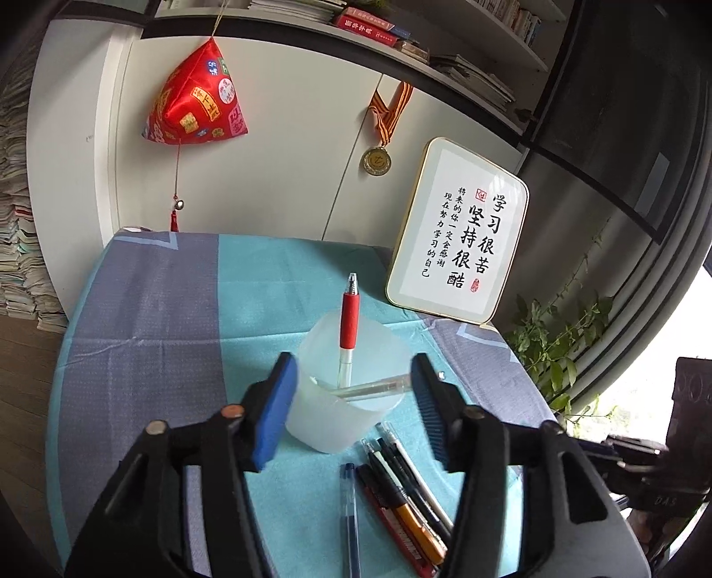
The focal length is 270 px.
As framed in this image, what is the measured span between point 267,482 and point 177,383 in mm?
110

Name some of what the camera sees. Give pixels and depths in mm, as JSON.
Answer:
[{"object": "red pen", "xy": [349, 320], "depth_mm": 178}, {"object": "frosted cup", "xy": [330, 424], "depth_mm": 156}]

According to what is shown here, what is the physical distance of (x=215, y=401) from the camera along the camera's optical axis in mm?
189

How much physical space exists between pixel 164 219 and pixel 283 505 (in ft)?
1.959

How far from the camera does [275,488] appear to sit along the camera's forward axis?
15.5cm

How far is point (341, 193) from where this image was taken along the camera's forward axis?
0.604 metres

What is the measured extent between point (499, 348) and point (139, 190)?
753 millimetres

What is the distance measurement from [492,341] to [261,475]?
14.43 inches

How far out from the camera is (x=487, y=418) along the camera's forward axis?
0.227ft

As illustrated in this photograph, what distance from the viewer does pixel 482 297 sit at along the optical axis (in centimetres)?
39.1

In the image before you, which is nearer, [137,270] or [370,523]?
[370,523]

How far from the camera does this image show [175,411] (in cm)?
16.6

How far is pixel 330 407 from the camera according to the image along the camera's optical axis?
14.2cm

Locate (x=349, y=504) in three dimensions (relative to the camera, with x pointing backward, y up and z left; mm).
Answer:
(-162, -165, 6)

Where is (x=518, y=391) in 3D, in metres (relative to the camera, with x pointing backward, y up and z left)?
(-0.319, -0.144, -0.228)

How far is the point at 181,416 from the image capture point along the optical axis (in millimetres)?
166

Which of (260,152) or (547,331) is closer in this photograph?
(260,152)

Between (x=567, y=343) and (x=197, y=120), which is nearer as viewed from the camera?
(x=197, y=120)
